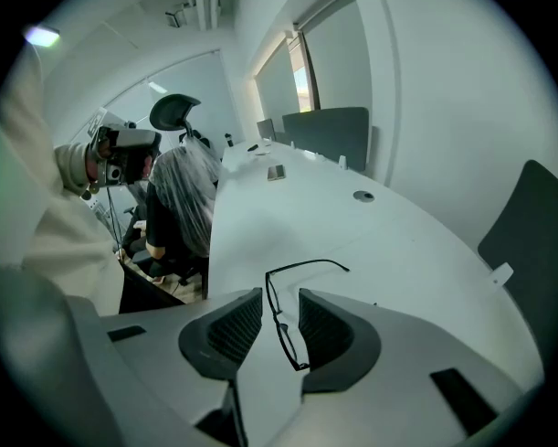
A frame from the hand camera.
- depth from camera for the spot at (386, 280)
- 204 mm
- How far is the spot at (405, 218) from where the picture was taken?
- 298 mm
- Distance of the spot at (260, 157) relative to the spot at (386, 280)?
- 1004 mm
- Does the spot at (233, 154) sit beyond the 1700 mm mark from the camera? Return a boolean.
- false
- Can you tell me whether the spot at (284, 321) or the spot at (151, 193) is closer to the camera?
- the spot at (284, 321)
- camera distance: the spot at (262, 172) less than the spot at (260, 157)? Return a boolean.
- true
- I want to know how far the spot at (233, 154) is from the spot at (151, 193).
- 1004 mm
